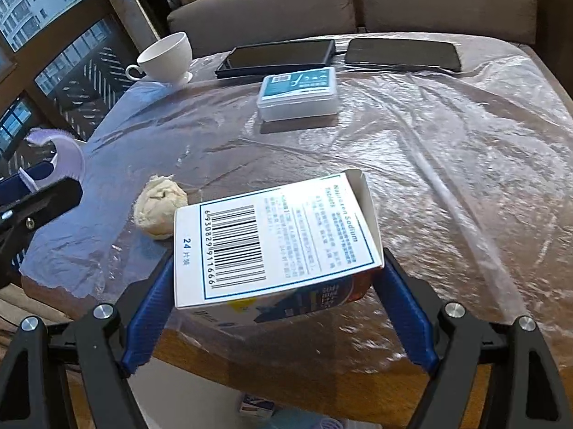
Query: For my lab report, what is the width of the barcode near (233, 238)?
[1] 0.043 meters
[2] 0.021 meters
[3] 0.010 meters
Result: [2]
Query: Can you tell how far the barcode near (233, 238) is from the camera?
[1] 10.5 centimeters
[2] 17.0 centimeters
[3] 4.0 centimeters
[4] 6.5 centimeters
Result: [1]
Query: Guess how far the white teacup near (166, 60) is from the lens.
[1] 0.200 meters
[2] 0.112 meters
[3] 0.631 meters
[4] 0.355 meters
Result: [4]
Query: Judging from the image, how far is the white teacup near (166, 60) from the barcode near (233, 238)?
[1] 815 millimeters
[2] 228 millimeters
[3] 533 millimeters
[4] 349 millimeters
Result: [4]
